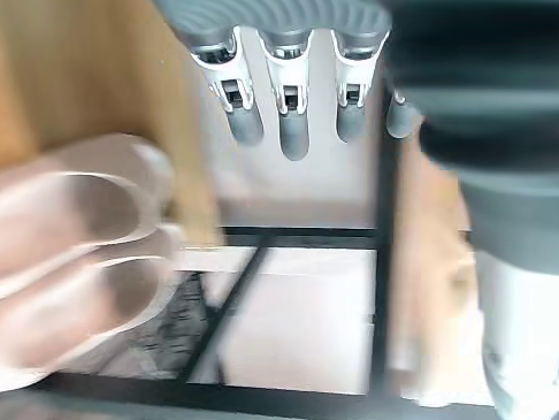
Which of these two is further from the camera: the spot at pixel 296,59, the spot at pixel 498,169?
the spot at pixel 296,59
Can you tell if the spot at pixel 528,29 is closer to the camera than the spot at pixel 140,236? Return a boolean.
true
From the camera's point of view, which is nearer: the spot at pixel 540,223 or the spot at pixel 148,188?
the spot at pixel 540,223
